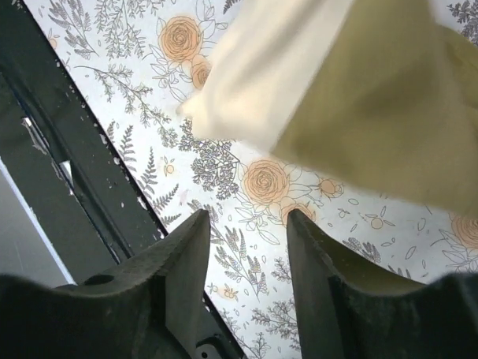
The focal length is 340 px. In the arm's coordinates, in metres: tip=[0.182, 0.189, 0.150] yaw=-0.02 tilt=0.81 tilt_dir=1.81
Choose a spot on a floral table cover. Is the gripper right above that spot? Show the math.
Floral table cover: pixel (134, 31)
Spot straight below the gripper: (293, 178)
Error right in the picture: about -0.148 m
Error up in the picture: about 0.133 m
Picture right, in the arm's axes = (cos(yaw), sin(yaw)) = (cos(-0.02), sin(-0.02)) = (1.000, -0.020)
Picture up, in the arm's axes = (-sin(yaw), cos(yaw)) = (0.020, 1.000)
Move = error right * picture right + error up * picture up = -0.148 * (1.000, -0.020) + 0.133 * (0.020, 1.000) = (-0.145, 0.136) m
New position = tip + move = (0.182, 0.189) + (-0.145, 0.136) = (0.037, 0.325) m
Distance to move = sqrt((-0.145)^2 + 0.136^2) = 0.199 m
Lined up (within 0.02 m)? 0.199 >= 0.02, so no
